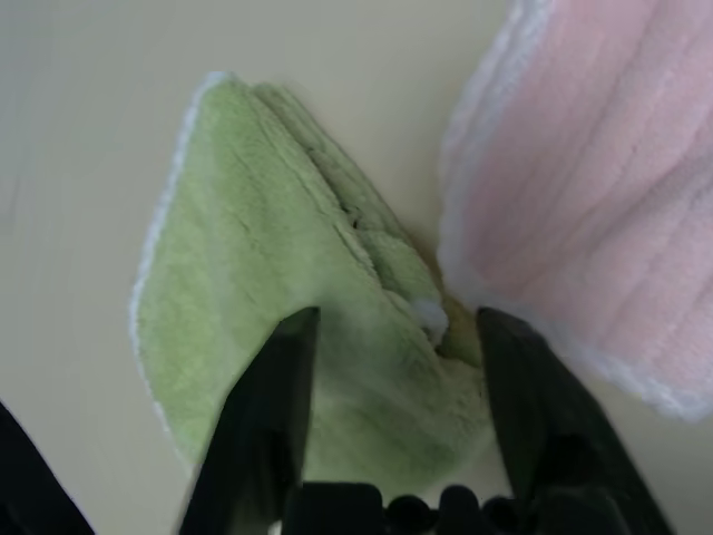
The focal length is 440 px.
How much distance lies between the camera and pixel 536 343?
100 millimetres

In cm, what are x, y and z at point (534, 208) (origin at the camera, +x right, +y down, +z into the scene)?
(6.5, -2.3, 16.1)

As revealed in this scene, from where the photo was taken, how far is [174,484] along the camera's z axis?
26.3 cm

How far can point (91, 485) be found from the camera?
0.307m

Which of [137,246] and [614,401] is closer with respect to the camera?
[614,401]

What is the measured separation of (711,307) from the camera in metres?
0.137

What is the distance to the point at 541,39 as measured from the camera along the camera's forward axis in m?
0.156

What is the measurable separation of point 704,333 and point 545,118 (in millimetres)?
88

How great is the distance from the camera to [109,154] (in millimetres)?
279

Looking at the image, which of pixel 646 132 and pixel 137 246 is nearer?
pixel 646 132

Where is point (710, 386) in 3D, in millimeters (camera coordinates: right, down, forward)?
(112, 36, 138)

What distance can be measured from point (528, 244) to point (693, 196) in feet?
0.168

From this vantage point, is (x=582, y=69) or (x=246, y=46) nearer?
(x=582, y=69)

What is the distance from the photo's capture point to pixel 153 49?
255 mm

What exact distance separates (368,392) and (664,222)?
0.366ft

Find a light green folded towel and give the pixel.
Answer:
(240,245)

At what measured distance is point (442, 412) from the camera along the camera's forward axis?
0.140m

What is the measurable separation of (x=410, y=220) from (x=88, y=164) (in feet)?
0.760
